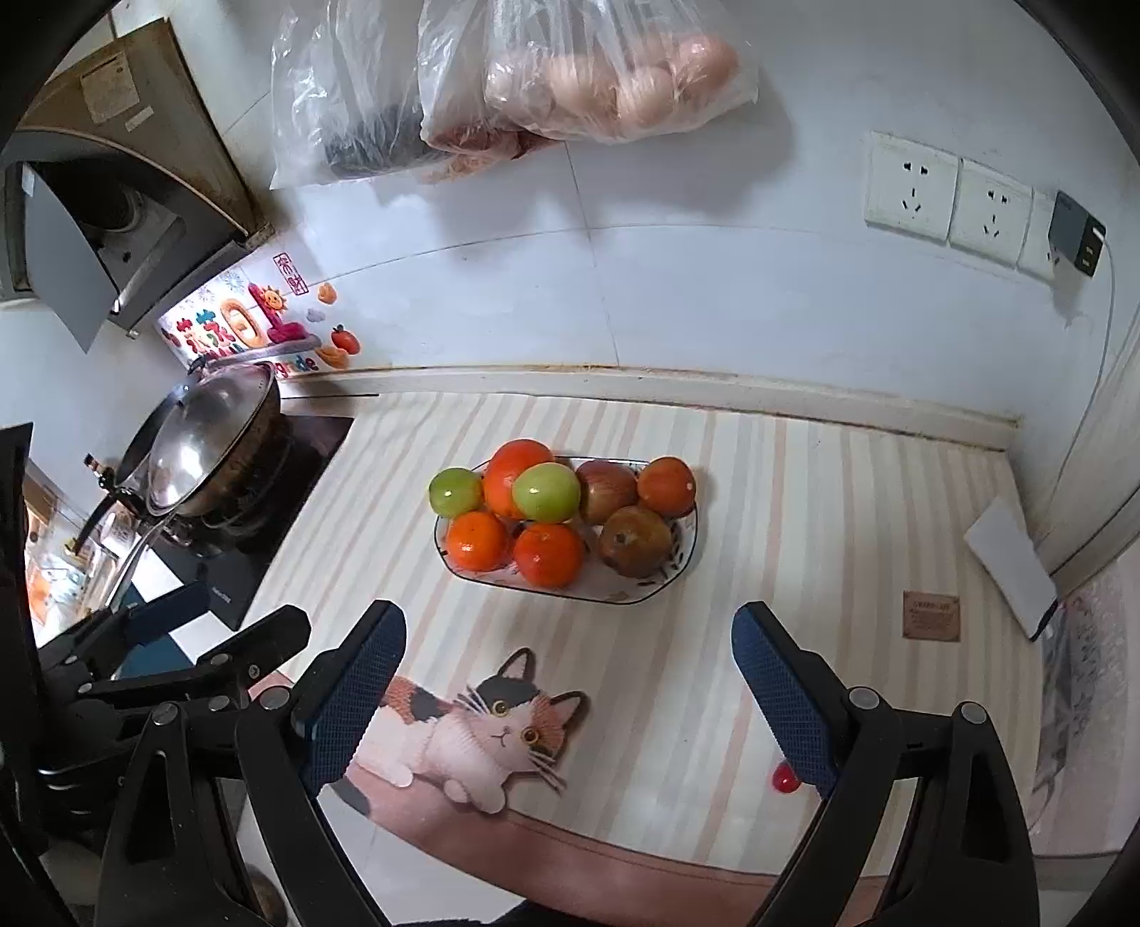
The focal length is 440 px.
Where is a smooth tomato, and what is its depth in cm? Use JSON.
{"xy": [520, 455], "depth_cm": 43.3}
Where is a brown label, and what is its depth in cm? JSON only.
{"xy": [932, 616], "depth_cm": 30.2}
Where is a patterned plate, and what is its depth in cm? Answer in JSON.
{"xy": [596, 584], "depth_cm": 40.1}
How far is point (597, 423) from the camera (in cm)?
54.2
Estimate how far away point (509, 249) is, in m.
0.425
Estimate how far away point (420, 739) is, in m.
0.359
